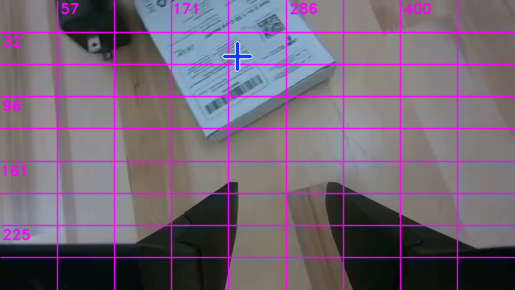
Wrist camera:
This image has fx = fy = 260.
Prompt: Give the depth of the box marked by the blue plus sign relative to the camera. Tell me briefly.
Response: 15.2 cm or so.

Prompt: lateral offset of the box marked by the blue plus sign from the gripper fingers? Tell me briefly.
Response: Close to 2.3 cm to the left.

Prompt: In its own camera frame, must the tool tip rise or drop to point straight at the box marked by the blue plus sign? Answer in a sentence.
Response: Go up.

